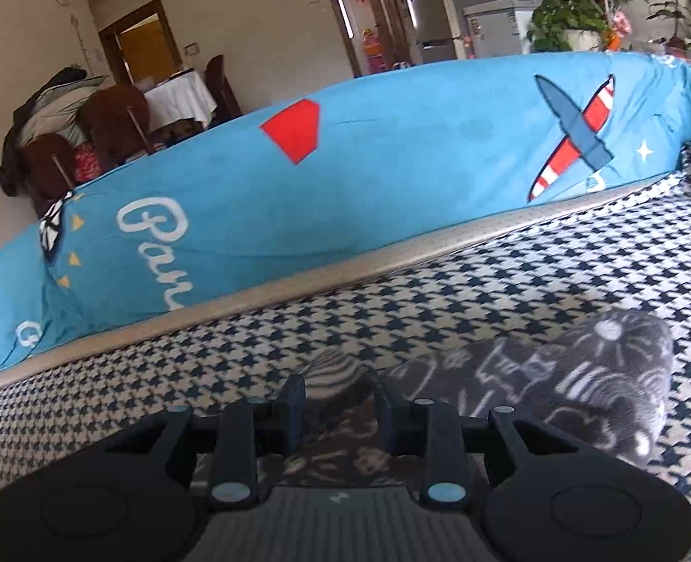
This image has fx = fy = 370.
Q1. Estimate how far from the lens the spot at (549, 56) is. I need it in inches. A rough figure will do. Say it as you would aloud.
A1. Thirteen inches

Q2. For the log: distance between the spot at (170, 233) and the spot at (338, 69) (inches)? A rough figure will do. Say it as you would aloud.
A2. One hundred fifty-three inches

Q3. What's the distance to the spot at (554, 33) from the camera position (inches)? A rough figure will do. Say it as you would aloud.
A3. Forty inches

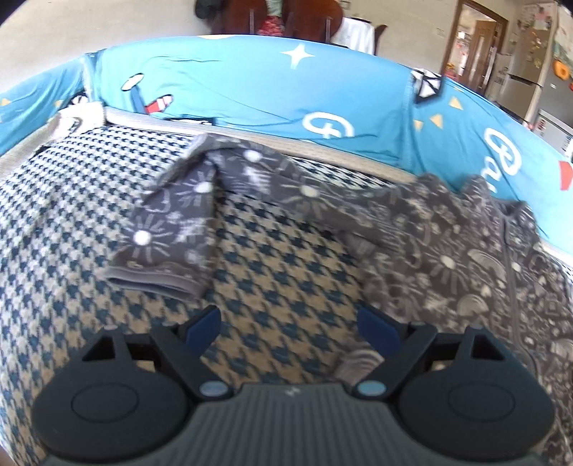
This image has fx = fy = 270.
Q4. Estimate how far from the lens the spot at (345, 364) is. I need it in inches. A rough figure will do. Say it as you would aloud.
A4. Six inches

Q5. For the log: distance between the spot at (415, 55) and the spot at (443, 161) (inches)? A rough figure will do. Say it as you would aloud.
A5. One hundred fifty-three inches

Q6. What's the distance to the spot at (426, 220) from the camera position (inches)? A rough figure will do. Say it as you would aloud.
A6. Eleven inches

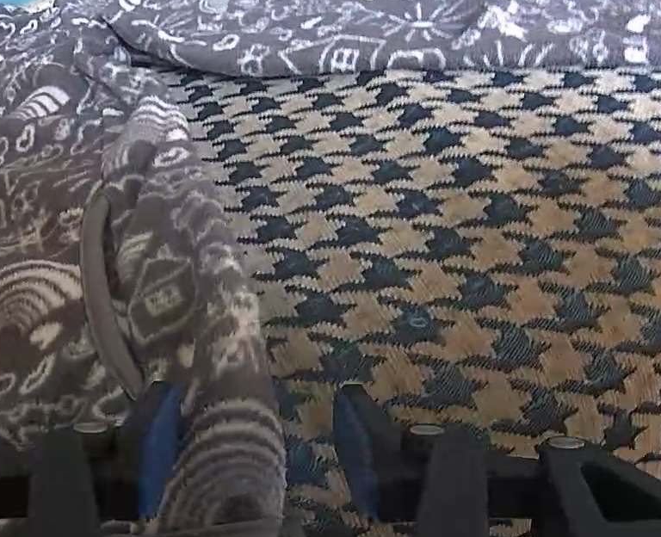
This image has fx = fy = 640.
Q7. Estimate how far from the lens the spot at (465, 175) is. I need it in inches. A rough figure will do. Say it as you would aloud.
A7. Nine inches

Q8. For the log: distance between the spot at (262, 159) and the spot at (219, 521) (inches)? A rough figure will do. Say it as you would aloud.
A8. Seven inches

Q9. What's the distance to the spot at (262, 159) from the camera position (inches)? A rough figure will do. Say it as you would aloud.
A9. Eleven inches

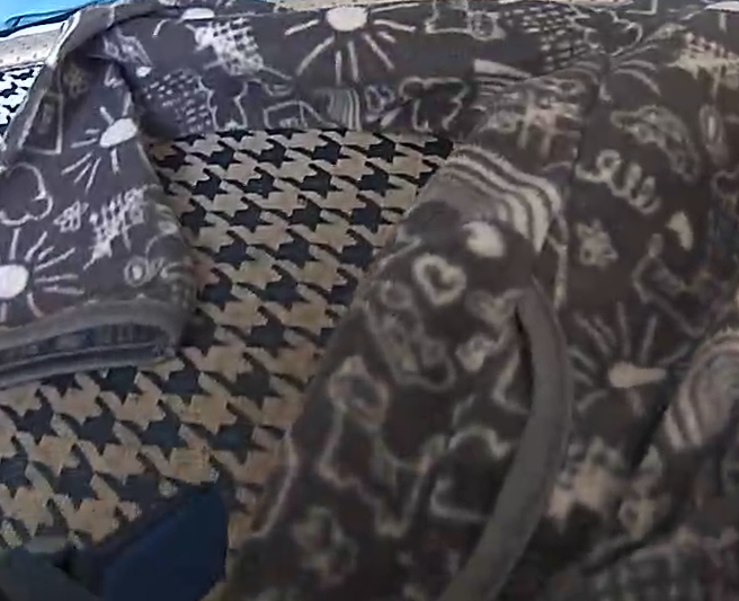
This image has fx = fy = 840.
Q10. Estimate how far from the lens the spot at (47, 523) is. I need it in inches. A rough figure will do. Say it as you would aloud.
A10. Nine inches

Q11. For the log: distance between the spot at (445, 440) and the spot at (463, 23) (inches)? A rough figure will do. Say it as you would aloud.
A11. Eight inches

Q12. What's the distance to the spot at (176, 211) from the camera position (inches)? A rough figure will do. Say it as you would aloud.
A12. Fourteen inches

